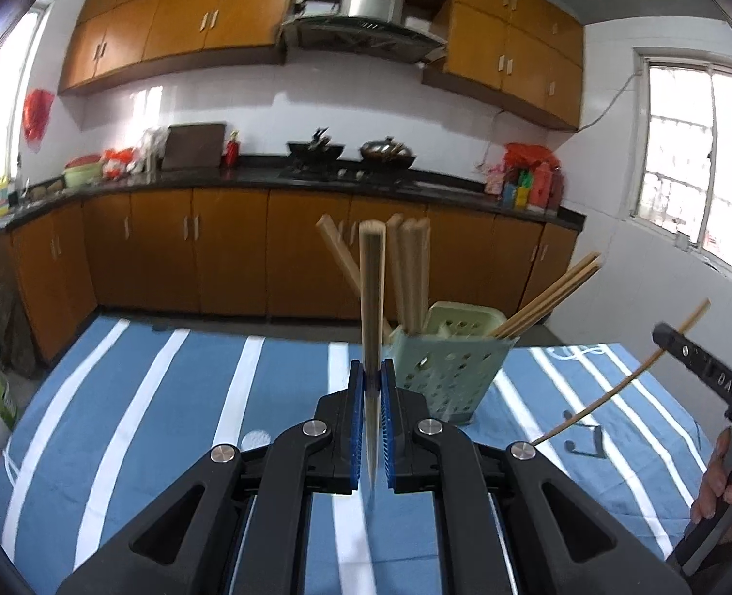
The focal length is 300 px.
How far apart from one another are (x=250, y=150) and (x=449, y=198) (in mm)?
1216

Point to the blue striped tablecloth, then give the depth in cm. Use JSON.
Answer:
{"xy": [145, 415], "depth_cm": 26.9}

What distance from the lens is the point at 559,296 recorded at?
0.242 m

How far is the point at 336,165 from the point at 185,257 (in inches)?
38.83

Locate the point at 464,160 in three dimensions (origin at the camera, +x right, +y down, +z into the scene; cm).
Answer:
(67.6, -95.1, 184.3)

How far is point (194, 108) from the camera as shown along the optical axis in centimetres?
137.8

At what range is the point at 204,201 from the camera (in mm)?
1180

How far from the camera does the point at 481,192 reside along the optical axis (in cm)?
196.5

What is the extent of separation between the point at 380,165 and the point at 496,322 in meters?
1.387

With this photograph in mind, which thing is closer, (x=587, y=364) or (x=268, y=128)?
(x=587, y=364)

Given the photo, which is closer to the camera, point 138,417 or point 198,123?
point 138,417

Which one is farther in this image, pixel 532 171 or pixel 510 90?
pixel 532 171

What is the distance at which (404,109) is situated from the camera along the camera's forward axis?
1.632m

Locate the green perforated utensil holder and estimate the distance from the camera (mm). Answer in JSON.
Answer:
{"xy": [451, 362], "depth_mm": 291}

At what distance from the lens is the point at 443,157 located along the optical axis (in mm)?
1819

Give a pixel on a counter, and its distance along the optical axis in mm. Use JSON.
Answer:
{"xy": [276, 183], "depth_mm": 1220}

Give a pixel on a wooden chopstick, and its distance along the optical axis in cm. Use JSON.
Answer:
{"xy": [372, 289], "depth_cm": 9.6}

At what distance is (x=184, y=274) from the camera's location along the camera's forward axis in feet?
4.341

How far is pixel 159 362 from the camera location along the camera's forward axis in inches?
13.85

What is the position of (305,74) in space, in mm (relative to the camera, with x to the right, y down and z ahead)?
(-379, -1355, 1432)

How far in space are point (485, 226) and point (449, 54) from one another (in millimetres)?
1015
